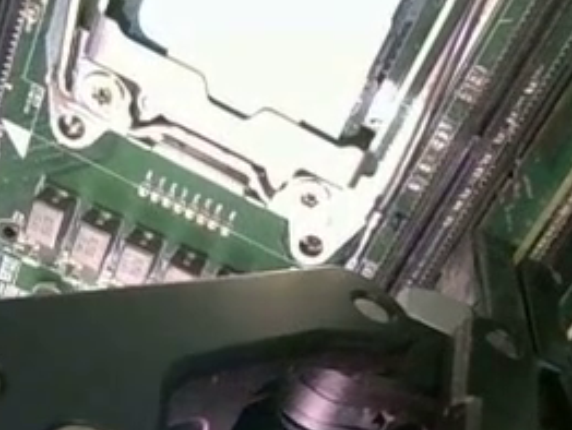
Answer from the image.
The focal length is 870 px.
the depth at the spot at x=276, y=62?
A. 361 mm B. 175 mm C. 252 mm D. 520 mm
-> B.
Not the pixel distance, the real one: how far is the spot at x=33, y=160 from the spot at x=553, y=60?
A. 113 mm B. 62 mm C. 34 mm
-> A.
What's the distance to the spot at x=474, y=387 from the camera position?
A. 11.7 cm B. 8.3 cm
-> A.
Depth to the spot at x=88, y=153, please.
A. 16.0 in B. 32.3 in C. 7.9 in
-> C.
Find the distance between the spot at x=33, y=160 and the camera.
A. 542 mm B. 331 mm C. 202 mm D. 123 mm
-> C.
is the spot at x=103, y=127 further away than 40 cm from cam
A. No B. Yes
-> A.
